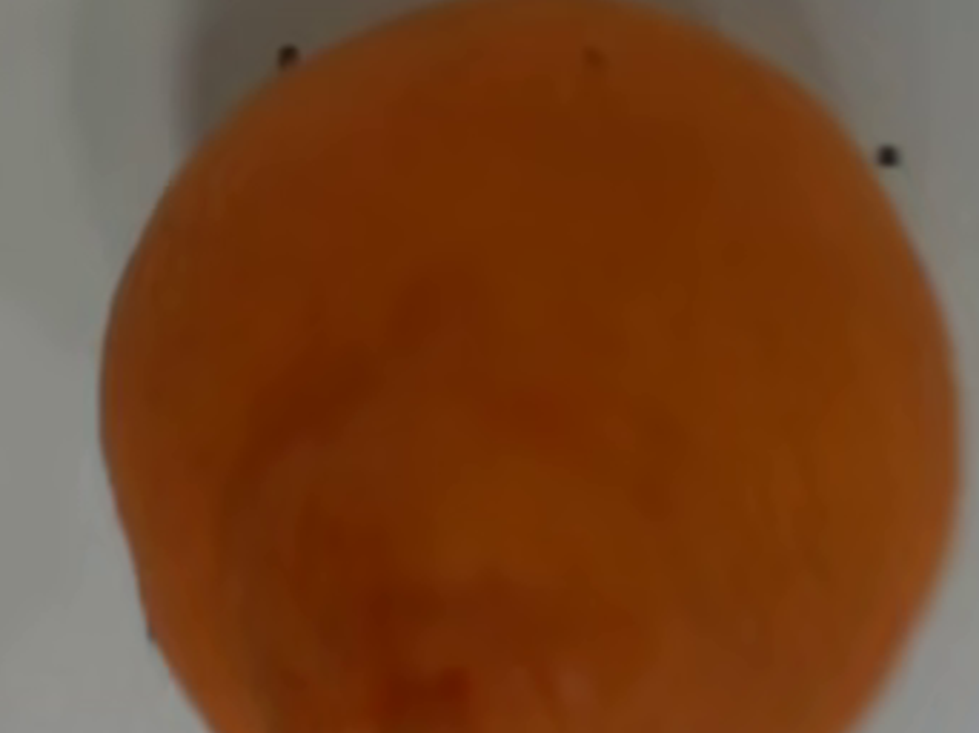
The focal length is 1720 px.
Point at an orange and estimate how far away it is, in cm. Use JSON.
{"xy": [531, 396], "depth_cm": 13.5}
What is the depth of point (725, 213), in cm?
14.7
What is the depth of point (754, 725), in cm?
13.9
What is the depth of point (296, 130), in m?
0.16
